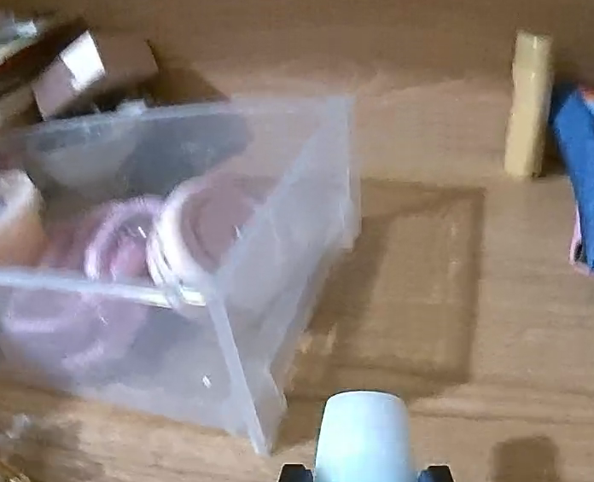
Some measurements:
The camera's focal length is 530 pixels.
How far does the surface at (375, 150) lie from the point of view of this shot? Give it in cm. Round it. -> The distance from the camera to the surface at (375, 150) is 40 centimetres.
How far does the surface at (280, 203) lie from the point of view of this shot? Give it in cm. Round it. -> The distance from the camera to the surface at (280, 203) is 19 centimetres.
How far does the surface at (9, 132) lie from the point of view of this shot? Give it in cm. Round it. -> The distance from the camera to the surface at (9, 132) is 34 centimetres.
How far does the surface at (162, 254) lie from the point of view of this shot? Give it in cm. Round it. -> The distance from the camera to the surface at (162, 254) is 21 centimetres.
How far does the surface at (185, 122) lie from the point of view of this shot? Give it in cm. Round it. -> The distance from the camera to the surface at (185, 122) is 30 centimetres.
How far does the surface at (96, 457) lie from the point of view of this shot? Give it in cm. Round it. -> The distance from the camera to the surface at (96, 457) is 19 centimetres.
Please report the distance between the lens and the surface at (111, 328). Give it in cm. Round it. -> From the viewpoint of this photo, the surface at (111, 328) is 17 centimetres away.
